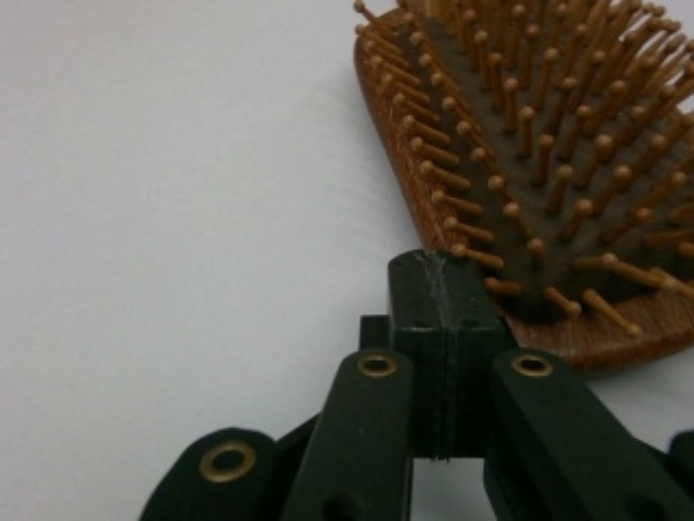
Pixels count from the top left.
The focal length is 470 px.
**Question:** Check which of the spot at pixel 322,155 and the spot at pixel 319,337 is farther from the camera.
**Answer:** spot at pixel 322,155

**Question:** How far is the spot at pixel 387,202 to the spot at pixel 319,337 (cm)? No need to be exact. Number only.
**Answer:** 4

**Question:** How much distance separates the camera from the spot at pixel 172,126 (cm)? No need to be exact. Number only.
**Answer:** 16

